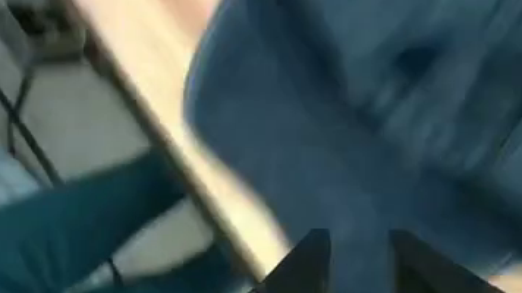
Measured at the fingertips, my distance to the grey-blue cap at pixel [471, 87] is 13.0 centimetres.
